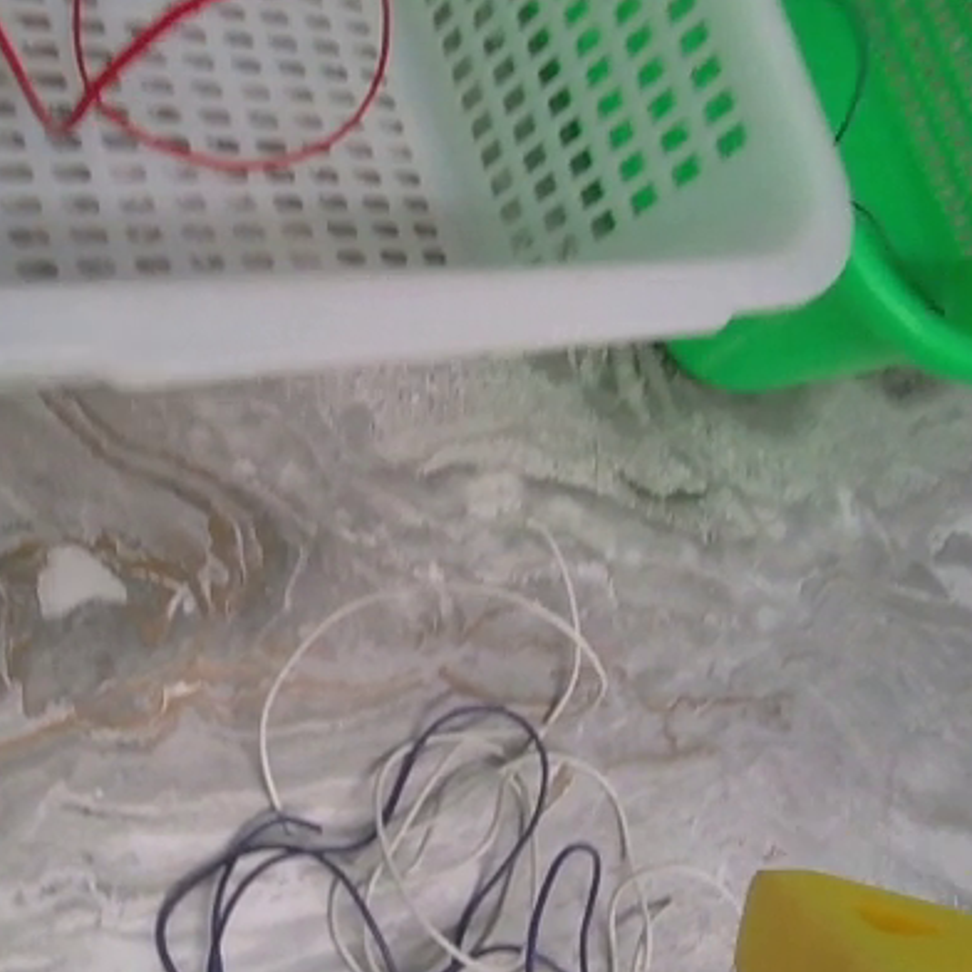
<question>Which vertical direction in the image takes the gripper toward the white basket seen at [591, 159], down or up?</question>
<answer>up</answer>
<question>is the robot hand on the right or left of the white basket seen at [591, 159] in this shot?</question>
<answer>left</answer>
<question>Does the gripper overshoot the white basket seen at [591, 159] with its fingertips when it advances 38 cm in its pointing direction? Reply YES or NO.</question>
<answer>YES</answer>
